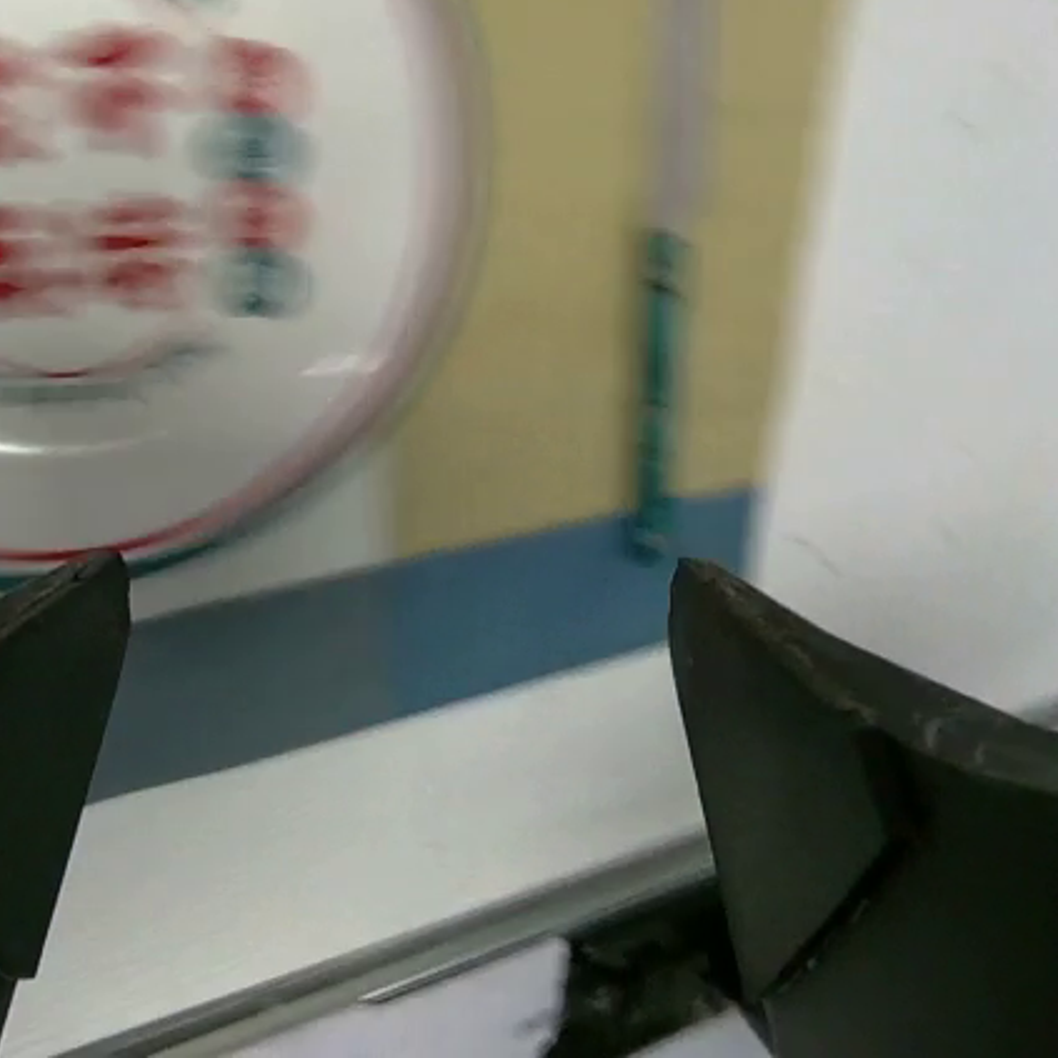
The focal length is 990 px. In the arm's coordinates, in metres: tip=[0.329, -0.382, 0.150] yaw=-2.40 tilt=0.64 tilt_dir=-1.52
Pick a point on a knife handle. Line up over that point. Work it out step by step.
Knife handle: at (651, 526)
Where the gripper would land: (202, 356)
Gap right in the picture ≈ 0.150 m
Gap up in the picture ≈ -0.082 m
Picture right, in the arm's axes = (cos(yaw), sin(yaw)) = (cos(-2.40), sin(-2.40)) = (-0.737, -0.675)
Picture up, in the arm's axes = (-sin(yaw), cos(yaw)) = (0.675, -0.737)
Move = gap right × picture right + gap up × picture up = 0.150 × (-0.737, -0.675) + (-0.082) × (0.675, -0.737) = (-0.166, -0.041) m
Target = tip + move = (0.329, -0.382) + (-0.166, -0.041) = (0.163, -0.423) m
Length of the move = √((-0.166)² + (-0.041)²) = 0.171 m
Already lined up (within 0.02 m)? 0.171 ≥ 0.02, so no
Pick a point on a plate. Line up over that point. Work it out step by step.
Plate: at (61, 188)
Where the gripper would land: (202, 356)
Gap right in the picture ≈ -0.029 m
Gap up in the picture ≈ 0.044 m
Picture right, in the arm's axes = (cos(yaw), sin(yaw)) = (cos(-2.40), sin(-2.40)) = (-0.737, -0.675)
Picture up, in the arm's axes = (-sin(yaw), cos(yaw)) = (0.675, -0.737)
Move = gap right × picture right + gap up × picture up = -0.029 × (-0.737, -0.675) + 0.044 × (0.675, -0.737) = (0.051, -0.013) m
Target = tip + move = (0.329, -0.382) + (0.051, -0.013) = (0.380, -0.395) m
Length of the move = √(0.051² + (-0.013)²) = 0.053 m
Already lined up (within 0.02 m)? 0.053 ≥ 0.02, so no
